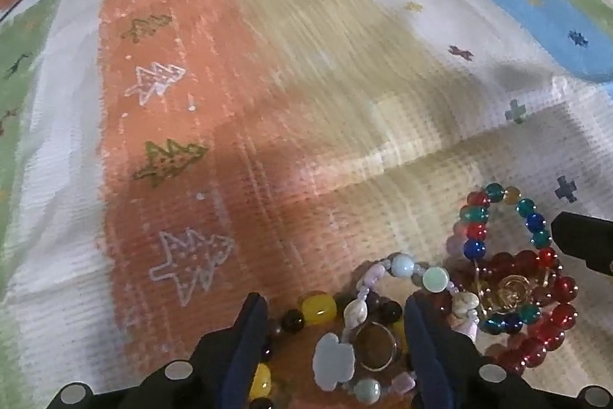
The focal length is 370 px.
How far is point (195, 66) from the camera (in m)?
0.211
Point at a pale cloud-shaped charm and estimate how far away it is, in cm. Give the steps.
Position in the image: (334, 356)
Edge pixels: (312, 362), (355, 362)
Size in the image = 355 - 312 = 43 px
Physical size: about 1.6 cm
Distance = focal length * physical size / size in the image = 370 * 1.6 / 43 = 13.8 cm
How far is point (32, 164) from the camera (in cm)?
17.6
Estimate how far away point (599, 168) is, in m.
0.177
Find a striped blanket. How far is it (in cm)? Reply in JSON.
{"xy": [220, 128], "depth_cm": 18.8}
